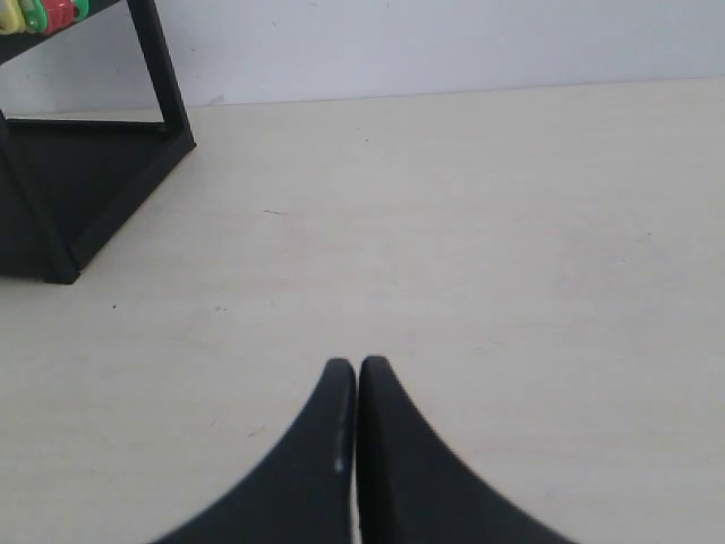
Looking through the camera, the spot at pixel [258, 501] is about 67mm away.
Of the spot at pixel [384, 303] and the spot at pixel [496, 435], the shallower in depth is the spot at pixel [496, 435].
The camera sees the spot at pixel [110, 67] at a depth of 659mm.
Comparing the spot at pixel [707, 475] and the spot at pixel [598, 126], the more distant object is the spot at pixel [598, 126].
